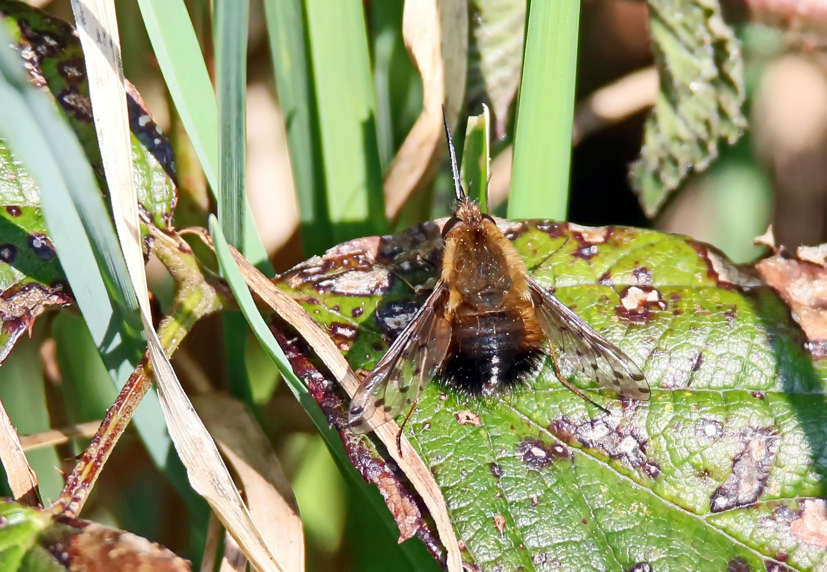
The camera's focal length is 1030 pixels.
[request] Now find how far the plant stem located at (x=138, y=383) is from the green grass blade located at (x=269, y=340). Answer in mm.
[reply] 7 mm
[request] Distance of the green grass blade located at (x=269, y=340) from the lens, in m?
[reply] 0.057 m
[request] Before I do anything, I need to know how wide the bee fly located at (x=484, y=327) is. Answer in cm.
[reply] 1.7 cm
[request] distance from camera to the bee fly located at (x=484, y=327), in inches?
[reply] 2.5 in
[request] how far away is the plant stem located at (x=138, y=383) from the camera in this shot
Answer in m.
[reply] 0.055 m
